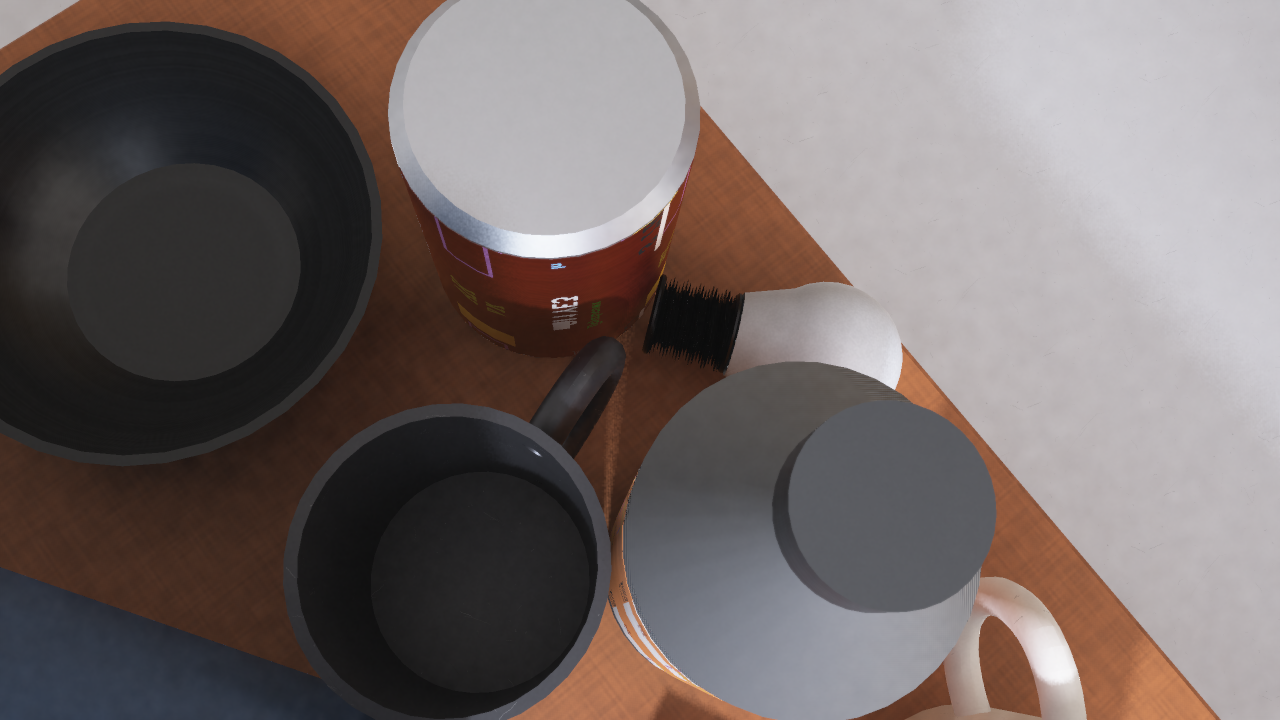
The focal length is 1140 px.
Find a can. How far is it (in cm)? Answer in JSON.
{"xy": [546, 162], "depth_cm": 26.5}
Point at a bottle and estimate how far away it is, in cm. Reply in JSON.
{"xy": [838, 527], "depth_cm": 16.1}
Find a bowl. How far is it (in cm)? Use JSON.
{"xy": [173, 241], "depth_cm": 36.4}
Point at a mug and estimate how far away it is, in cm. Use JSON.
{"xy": [456, 554], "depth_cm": 34.7}
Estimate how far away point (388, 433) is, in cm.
26.1
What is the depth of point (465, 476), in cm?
35.3
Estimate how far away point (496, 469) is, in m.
0.345
